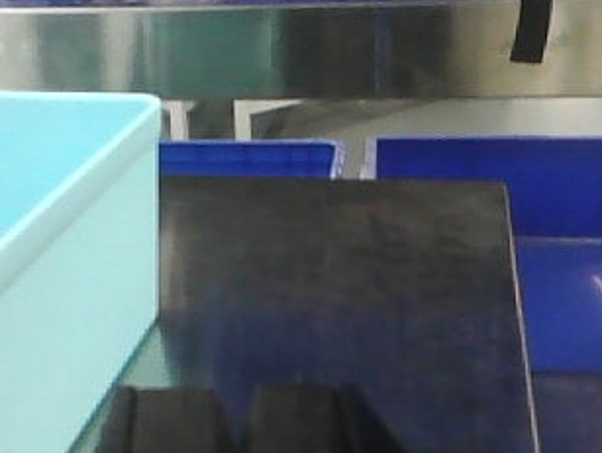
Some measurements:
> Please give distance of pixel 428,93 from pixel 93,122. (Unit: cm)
24.3 cm
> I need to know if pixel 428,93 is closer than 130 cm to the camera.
Yes
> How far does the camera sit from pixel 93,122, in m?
0.412 m
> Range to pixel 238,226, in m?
0.534 m
